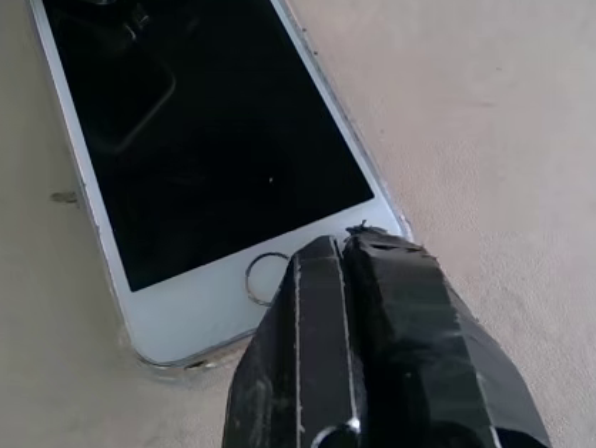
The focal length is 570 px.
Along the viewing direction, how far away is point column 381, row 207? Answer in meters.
Point column 381, row 207 sits about 0.110 meters away.
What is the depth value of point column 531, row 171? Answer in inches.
That's 4.9 inches.
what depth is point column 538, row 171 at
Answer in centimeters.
I'd say 12.4 centimeters.
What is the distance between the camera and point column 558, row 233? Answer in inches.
The camera is 4.7 inches from point column 558, row 233.
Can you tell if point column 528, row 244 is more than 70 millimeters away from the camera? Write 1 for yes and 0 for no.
1
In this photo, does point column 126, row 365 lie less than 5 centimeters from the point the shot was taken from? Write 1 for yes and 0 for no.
0
